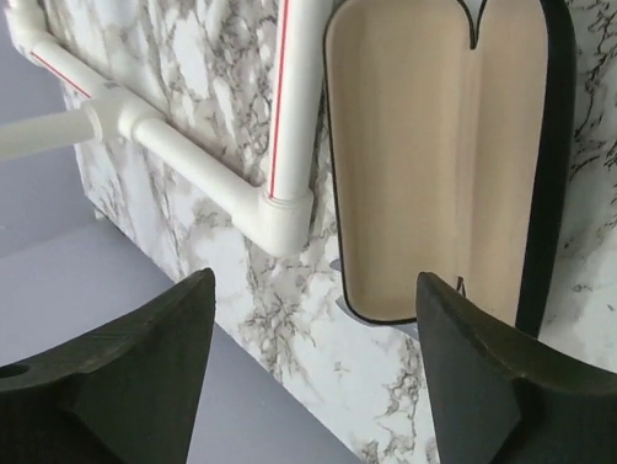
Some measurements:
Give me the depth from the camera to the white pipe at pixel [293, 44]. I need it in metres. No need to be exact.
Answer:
approximately 0.23 metres
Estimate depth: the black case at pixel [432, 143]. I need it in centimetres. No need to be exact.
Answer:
approximately 22 centimetres
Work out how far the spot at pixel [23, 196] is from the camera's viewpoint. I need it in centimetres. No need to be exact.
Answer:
approximately 60 centimetres
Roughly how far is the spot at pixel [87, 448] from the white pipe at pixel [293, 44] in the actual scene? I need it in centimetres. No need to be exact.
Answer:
approximately 20 centimetres
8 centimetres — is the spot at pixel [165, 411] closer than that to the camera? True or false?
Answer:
false
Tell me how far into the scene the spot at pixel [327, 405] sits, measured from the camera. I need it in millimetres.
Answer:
approximately 404 millimetres
